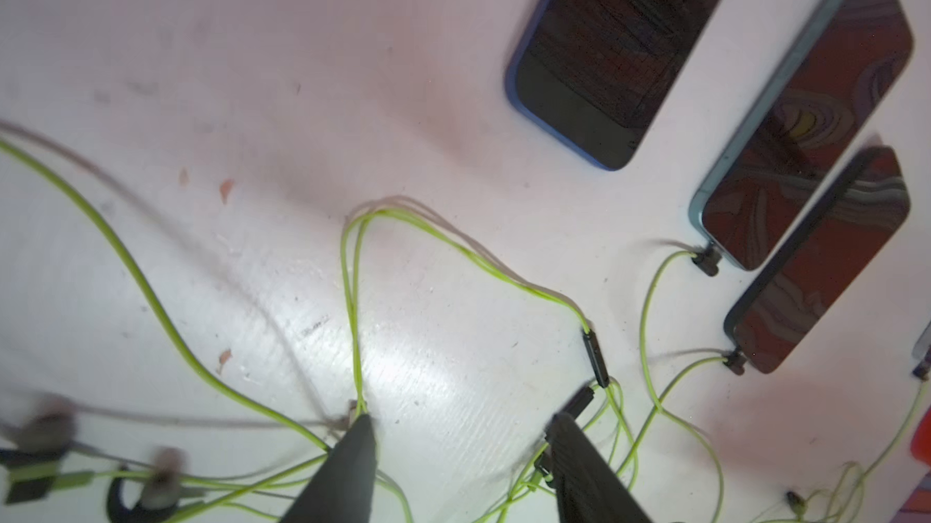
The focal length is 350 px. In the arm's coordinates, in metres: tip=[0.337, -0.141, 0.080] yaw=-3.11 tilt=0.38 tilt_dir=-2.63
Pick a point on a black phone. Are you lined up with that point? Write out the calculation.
Black phone: at (846, 228)
Where the gripper would land: (411, 316)
Offset right in the image ≈ 0.288 m
Offset up in the image ≈ 0.014 m
Image right, in the arm's axes = (cos(yaw), sin(yaw)) = (cos(-3.11), sin(-3.11)) = (-1.000, -0.032)
Image up, in the arm's axes = (-sin(yaw), cos(yaw)) = (0.032, -1.000)
Move = offset right × image right + offset up × image up = 0.288 × (-1.000, -0.032) + 0.014 × (0.032, -1.000) = (-0.288, -0.023) m
Goal = tip + move = (0.337, -0.141) + (-0.288, -0.023) = (0.049, -0.164) m
Length of the move = √((-0.288)² + (-0.023)²) = 0.289 m
Lined up (within 0.02 m)? 0.289 ≥ 0.02, so no
